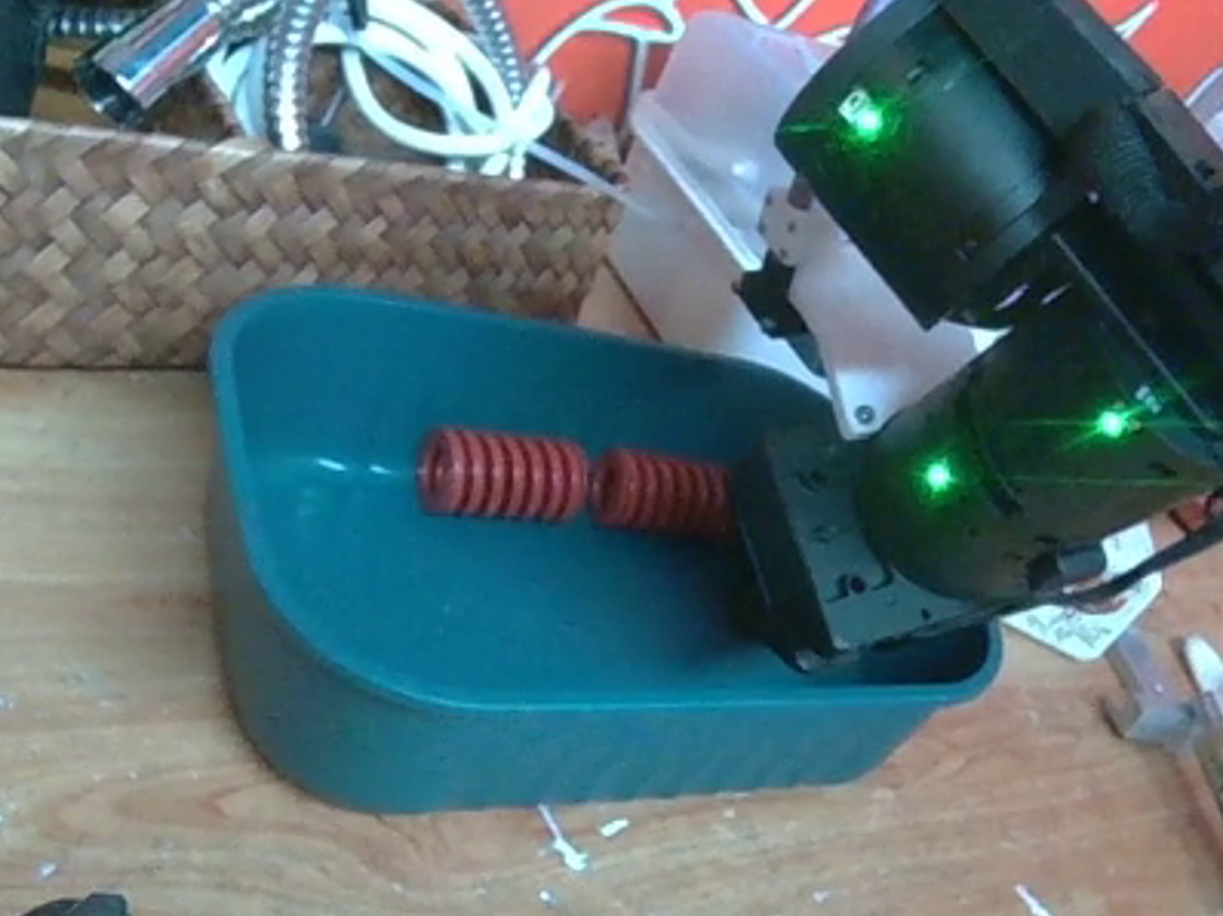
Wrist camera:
- Find the depth of the teal tray. (Unit: centimeters)
- I'd estimate 28.1 cm.
- Hey, how wide's the large spring at (477,471)? (Unit: centimeters)
- Somewhere near 2.9 cm.
- If you measured the large spring at (477,471) with a tape, what would you get along its longest side? (Unit: centimeters)
- It's about 5.7 cm long.
